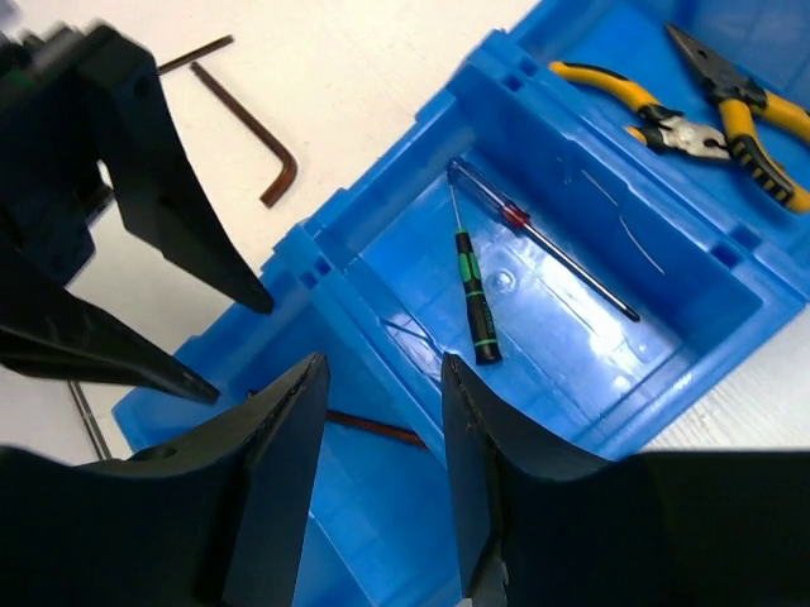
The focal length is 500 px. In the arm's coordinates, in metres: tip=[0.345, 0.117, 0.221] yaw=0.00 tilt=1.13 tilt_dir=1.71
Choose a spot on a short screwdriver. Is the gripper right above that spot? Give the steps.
Short screwdriver: pixel (471, 291)
Spot straight below the gripper: (481, 398)
Error right in the picture ≈ -0.003 m
Error up in the picture ≈ 0.072 m
Picture right, in the arm's axes = (cos(yaw), sin(yaw)) = (cos(0.00), sin(0.00)) = (1.000, 0.000)
Picture up, in the arm's axes = (-sin(yaw), cos(yaw)) = (0.000, 1.000)
Move = error right * picture right + error up * picture up = -0.003 * (1.000, 0.000) + 0.072 * (0.000, 1.000) = (-0.003, 0.072) m
Target = tip + move = (0.345, 0.117) + (-0.003, 0.072) = (0.342, 0.189) m
Distance to move = sqrt((-0.003)^2 + 0.072^2) = 0.072 m
Lined up (within 0.02 m)? 0.072 >= 0.02, so no
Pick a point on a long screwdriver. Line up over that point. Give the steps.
Long screwdriver: pixel (513, 218)
Spot straight below the gripper: (481, 398)
Error right in the picture ≈ 0.027 m
Error up in the picture ≈ 0.123 m
Picture right, in the arm's axes = (cos(yaw), sin(yaw)) = (cos(0.00), sin(0.00)) = (1.000, 0.000)
Picture up, in the arm's axes = (-sin(yaw), cos(yaw)) = (0.000, 1.000)
Move = error right * picture right + error up * picture up = 0.027 * (1.000, 0.000) + 0.123 * (0.000, 1.000) = (0.027, 0.123) m
Target = tip + move = (0.345, 0.117) + (0.027, 0.123) = (0.372, 0.240) m
Distance to move = sqrt(0.027^2 + 0.123^2) = 0.126 m
Already lined up (within 0.02 m)? 0.126 >= 0.02, so no
